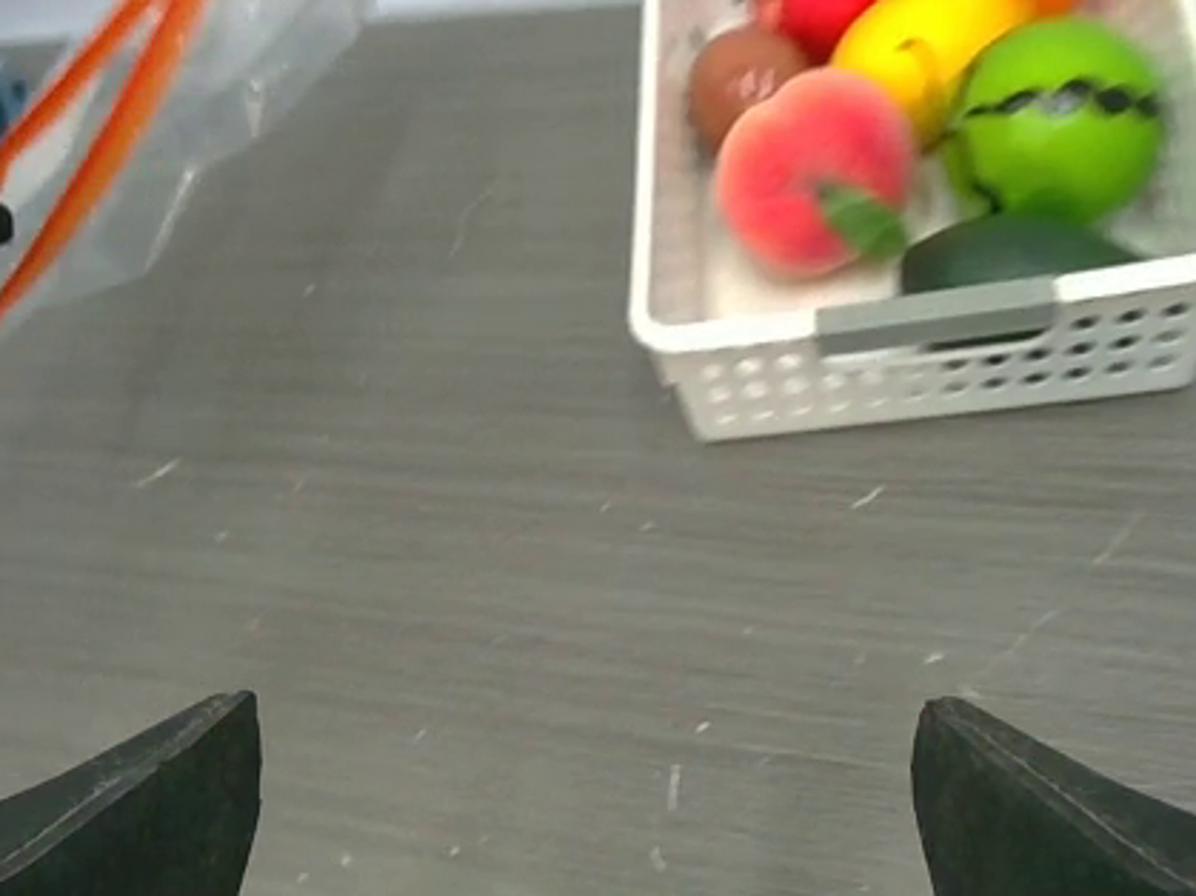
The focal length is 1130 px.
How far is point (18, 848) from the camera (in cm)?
9.2
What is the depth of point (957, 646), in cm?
40.1
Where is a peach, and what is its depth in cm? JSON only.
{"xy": [814, 169], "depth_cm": 43.9}
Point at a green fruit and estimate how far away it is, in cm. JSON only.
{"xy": [1054, 129], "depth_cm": 40.8}
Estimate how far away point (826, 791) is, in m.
0.390
